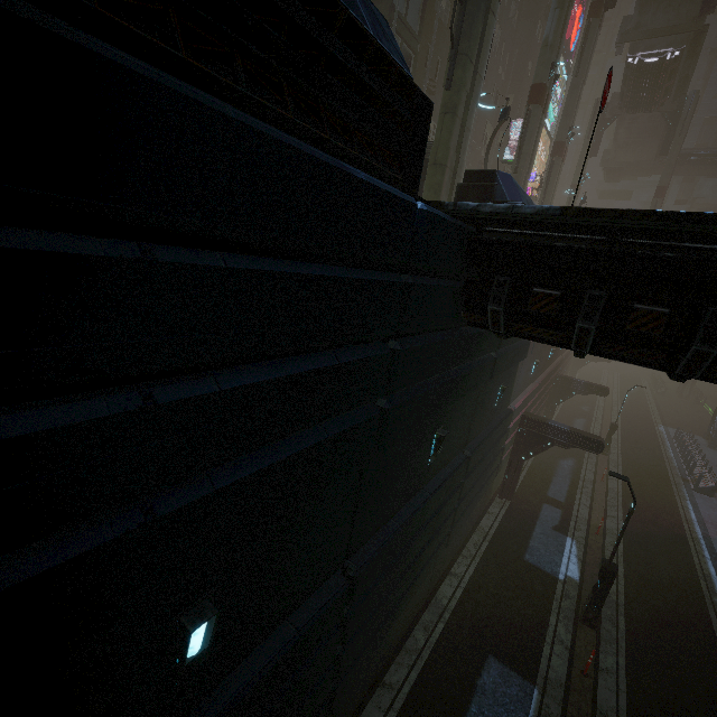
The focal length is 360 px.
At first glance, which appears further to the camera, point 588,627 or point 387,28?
point 588,627

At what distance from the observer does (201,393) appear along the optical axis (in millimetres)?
2695

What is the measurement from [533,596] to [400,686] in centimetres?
650

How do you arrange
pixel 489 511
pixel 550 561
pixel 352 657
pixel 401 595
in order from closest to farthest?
pixel 352 657, pixel 401 595, pixel 550 561, pixel 489 511

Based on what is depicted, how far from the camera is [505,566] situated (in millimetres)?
14734

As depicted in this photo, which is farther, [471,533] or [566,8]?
[566,8]

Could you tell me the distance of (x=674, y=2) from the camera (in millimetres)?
27109

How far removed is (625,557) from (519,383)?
935cm

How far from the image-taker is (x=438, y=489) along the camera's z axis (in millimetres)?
9078

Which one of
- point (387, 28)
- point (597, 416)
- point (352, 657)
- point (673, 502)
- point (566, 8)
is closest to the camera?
point (387, 28)

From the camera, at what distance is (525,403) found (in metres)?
18.2

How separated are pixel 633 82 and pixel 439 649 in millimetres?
44890

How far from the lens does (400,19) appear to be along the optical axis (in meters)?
17.2

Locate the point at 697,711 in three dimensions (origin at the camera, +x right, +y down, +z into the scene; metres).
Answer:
(9.90, 10.32, 10.47)

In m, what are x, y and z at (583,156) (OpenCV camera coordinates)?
(23.46, -21.12, 37.44)

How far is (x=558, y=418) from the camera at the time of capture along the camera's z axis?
108ft

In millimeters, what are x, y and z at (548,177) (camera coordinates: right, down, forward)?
(15055, -14344, 28422)

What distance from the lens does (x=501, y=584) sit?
13.8 meters

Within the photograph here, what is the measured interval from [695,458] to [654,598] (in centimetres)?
1878

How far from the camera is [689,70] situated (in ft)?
102

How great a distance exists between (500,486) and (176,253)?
2181 cm

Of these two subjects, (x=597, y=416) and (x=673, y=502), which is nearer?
(x=673, y=502)

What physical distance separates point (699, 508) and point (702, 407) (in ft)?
107
